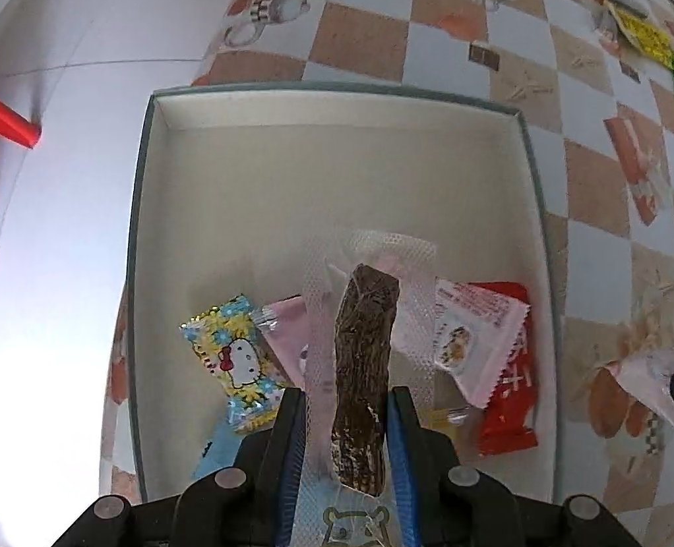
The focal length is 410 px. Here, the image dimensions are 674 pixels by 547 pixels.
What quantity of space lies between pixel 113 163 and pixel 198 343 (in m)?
0.794

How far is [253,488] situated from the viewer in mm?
75

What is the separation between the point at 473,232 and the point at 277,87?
0.436ft

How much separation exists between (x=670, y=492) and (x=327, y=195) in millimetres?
343

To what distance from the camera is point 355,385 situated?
0.120 meters

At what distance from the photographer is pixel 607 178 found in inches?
9.76

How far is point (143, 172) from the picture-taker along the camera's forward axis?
17.5 cm

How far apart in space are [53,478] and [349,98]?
945 millimetres

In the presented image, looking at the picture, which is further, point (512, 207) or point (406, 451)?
point (512, 207)

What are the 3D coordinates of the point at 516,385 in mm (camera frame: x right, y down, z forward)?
(93, 58, 191)

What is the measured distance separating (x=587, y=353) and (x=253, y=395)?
20.3 centimetres

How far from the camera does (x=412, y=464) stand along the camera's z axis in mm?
82

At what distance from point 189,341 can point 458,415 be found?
0.137 metres

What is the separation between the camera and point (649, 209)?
0.813ft

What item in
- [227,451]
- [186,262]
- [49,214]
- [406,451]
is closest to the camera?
[406,451]

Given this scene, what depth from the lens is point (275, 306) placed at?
7.41 inches

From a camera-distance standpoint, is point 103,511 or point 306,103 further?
point 306,103

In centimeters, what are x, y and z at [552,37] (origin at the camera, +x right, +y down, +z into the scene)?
(18.4, -20.8, 27.2)

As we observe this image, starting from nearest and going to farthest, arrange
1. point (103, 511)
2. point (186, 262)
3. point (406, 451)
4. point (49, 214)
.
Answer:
point (103, 511)
point (406, 451)
point (186, 262)
point (49, 214)

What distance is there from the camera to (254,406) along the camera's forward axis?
17.9 cm

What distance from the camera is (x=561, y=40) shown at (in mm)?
272

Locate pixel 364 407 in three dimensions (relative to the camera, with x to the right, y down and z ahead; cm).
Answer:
(0.8, 4.1, 11.9)
